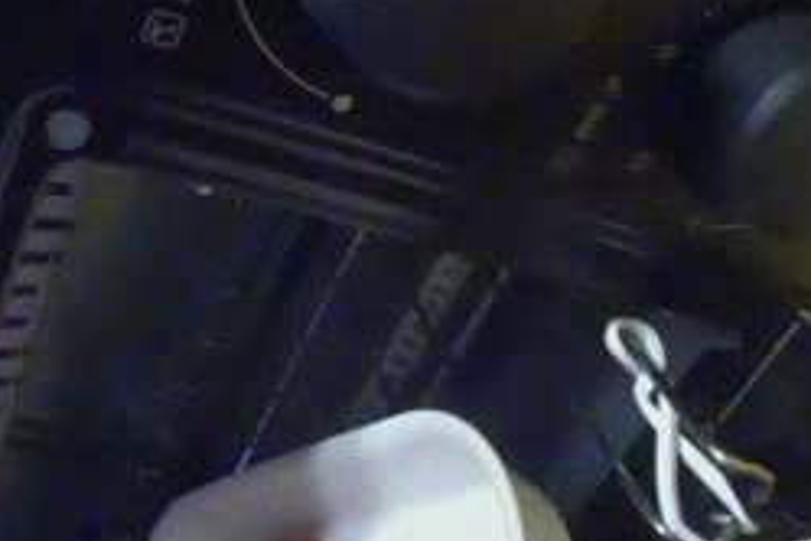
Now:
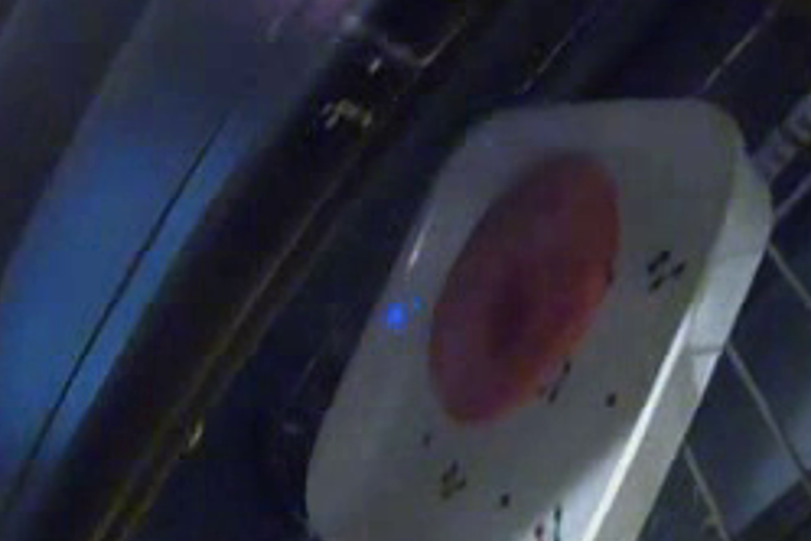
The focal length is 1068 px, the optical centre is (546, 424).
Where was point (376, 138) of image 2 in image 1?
out of view
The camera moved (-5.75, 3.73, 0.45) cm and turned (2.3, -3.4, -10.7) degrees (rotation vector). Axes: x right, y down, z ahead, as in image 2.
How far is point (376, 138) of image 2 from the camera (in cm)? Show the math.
Match in image 1: out of view, so can't triangulate
Estimated depth ≈ 13.4 cm
